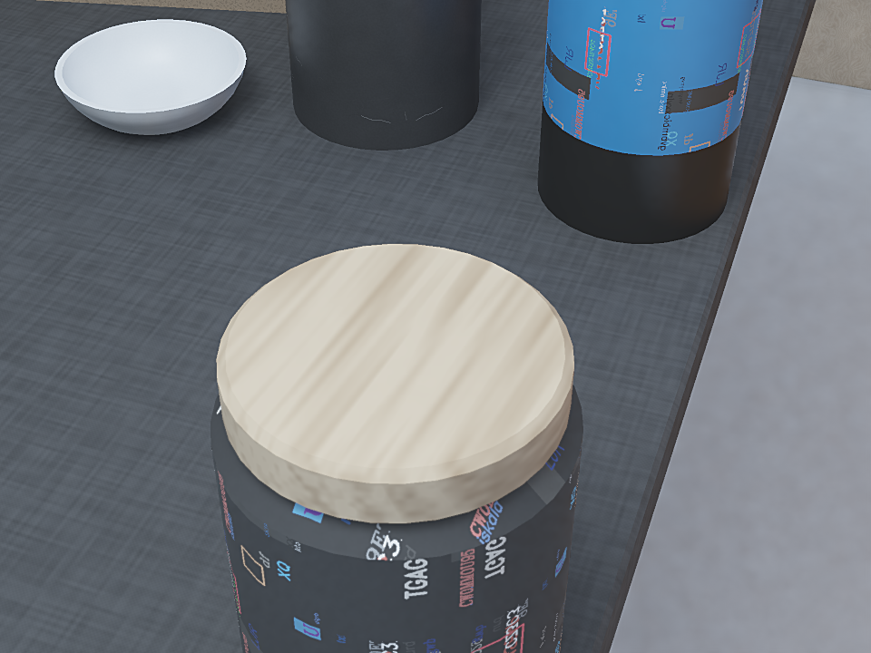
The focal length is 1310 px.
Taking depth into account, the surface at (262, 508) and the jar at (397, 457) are 33 millimetres apart.
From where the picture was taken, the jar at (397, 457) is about 245 millimetres away.
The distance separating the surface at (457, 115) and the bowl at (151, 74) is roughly 142 millimetres.
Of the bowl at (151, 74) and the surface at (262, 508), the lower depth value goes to the surface at (262, 508).
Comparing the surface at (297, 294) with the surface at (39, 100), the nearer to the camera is the surface at (297, 294).
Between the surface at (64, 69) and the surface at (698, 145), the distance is 269 millimetres.
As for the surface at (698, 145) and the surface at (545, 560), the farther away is the surface at (698, 145).
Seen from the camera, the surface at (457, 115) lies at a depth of 554 millimetres.
